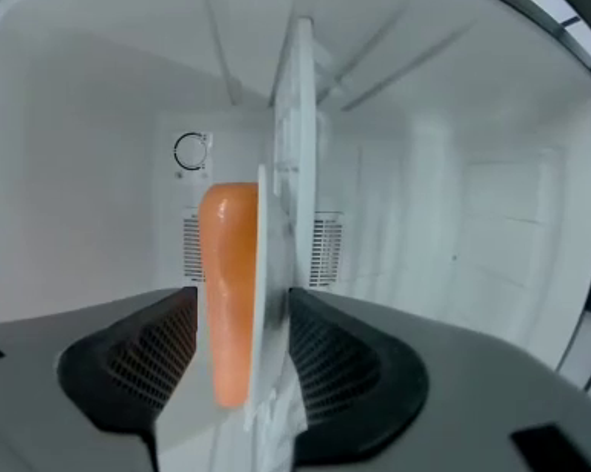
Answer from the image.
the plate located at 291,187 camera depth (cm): 11.7
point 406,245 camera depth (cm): 32.9
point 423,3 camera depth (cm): 6.9
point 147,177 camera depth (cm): 22.0
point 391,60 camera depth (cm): 12.5
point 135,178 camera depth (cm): 19.7
